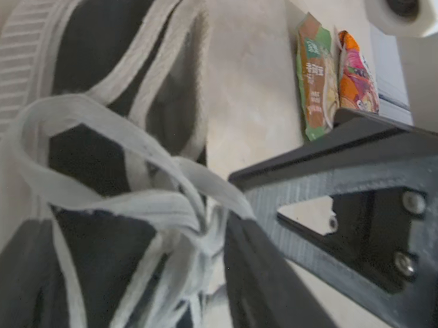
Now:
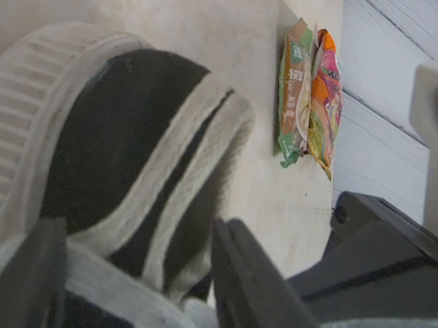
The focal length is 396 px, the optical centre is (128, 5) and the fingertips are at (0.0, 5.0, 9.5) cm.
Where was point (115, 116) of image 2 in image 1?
[99, 17]
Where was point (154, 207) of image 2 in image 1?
[136, 78]
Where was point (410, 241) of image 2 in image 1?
[386, 122]
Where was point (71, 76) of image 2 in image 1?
out of view
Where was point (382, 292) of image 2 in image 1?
[355, 152]
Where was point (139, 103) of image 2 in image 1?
[119, 11]
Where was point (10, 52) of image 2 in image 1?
[23, 0]
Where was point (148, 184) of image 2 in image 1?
[129, 63]
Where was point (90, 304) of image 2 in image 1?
[89, 128]
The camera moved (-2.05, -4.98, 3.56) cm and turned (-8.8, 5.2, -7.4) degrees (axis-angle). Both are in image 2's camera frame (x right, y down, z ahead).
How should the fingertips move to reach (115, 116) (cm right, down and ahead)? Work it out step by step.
Same point in image 1: (99, 17)
Lens distortion: small
Corrected for the turn = (99, 17) rotated by (8.8, -5.2, 7.4) degrees = (65, -50)
Disparity in y = -50 - 116 = -166 px
Pixels from centre = -50 - 5 = -55 px
Depth = (focal length * move down - pixels from centre * move ahead) / disparity = (396 * (-4.98) - (-55) * 3.56) / (-166) = (-1972.08 - (-195.8)) / (-166) = -1776.28 / (-166) = 10.7 cm
Right of the camera ≈ -0.4 cm
Down from the camera ≈ 2.8 cm
From the fingertips = (right, down, depth) - fingertips = (-0.4, 2.8, 10.7) - (0.0, 5.0, 9.5) = (-0.4, -2.2, 1.2) cm
If I closed now, would that point be between the fingertips? no
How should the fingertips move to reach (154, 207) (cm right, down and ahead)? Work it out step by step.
Same point in image 1: (136, 78)
Lens distortion: small
Corrected for the turn = (136, 78) rotated by (8.8, -5.2, 7.4) degrees = (95, 15)
Disparity in y = 15 - 207 = -192 px
Pixels from centre = 15 - 5 = 10 px
Depth = (focal length * move down - pixels from centre * move ahead) / disparity = (396 * (-4.98) - 10 * 3.56) / (-192) = (-1972.08 - 35.6) / (-192) = -2007.68 / (-192) = 10.5 cm
Right of the camera ≈ 0.7 cm
Down from the camera ≈ 5.0 cm
From the fingertips = (right, down, depth) - fingertips = (0.7, 5.0, 10.5) - (0.0, 5.0, 9.5) = (0.7, 0.0, 1.0) cm
If I closed now, would that point be between the fingertips? maybe
